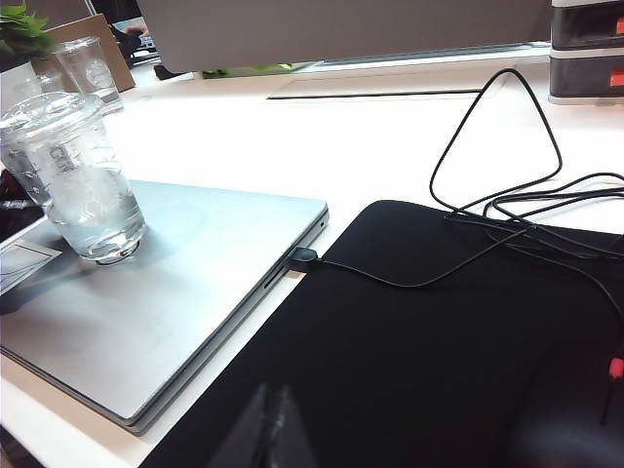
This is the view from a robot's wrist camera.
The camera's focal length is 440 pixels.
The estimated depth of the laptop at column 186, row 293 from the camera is 32.5 centimetres.
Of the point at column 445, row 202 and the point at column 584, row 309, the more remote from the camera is the point at column 445, row 202.
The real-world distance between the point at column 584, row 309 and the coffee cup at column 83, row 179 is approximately 36.5 centimetres.
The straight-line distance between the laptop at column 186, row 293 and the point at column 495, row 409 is 21.6 centimetres.
